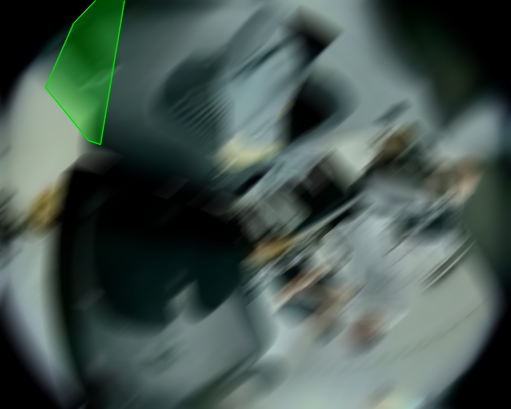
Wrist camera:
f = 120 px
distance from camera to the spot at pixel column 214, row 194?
373 mm
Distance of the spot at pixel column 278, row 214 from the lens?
2133 mm
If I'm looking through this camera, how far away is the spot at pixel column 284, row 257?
657 mm
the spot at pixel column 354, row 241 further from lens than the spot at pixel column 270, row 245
yes
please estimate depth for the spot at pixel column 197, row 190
333 mm
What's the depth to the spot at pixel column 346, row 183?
552 mm
